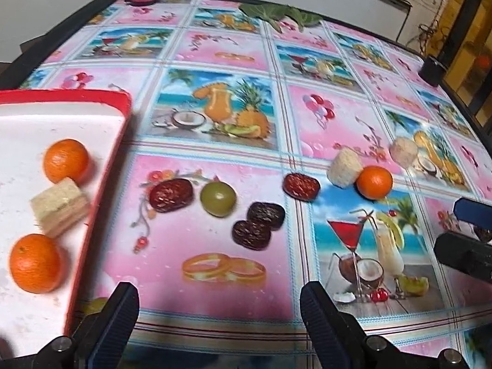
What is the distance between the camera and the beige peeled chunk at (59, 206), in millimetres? 159 mm.
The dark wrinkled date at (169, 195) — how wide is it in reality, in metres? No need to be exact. 0.02 m.
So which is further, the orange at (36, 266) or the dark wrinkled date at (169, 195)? The dark wrinkled date.
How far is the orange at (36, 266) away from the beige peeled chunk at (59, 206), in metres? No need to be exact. 0.04 m.
